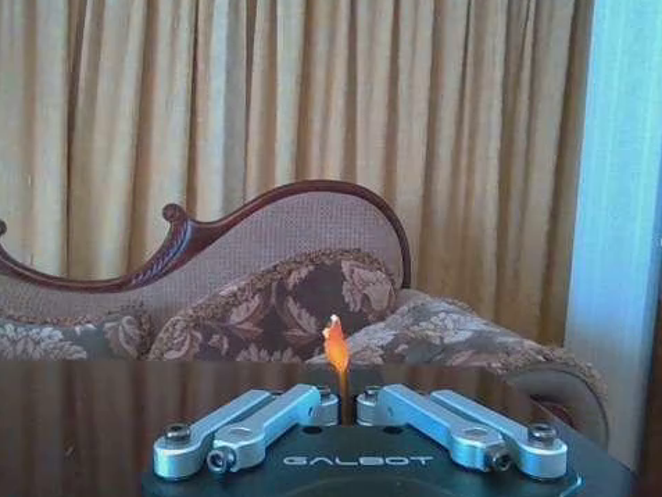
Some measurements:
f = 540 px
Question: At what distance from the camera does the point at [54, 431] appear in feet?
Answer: 1.4 feet

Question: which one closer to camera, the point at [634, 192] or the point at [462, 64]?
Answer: The point at [634, 192]

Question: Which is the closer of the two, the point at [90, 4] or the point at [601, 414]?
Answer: The point at [601, 414]

